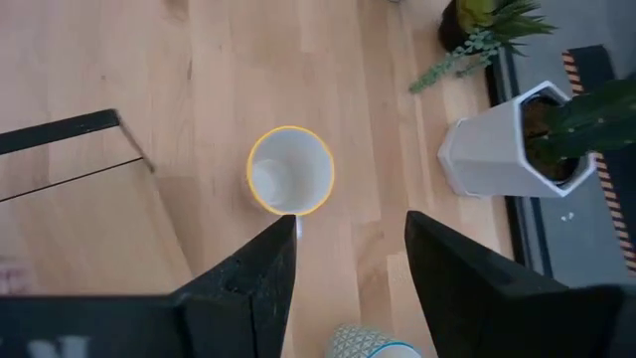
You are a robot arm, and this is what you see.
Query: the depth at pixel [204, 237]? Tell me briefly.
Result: 360 mm from the camera.
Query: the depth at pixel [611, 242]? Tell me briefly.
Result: 2023 mm from the camera.
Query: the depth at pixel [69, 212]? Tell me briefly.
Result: 284 mm from the camera.
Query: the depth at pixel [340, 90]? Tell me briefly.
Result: 451 mm from the camera.
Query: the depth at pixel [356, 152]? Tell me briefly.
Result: 445 mm from the camera.
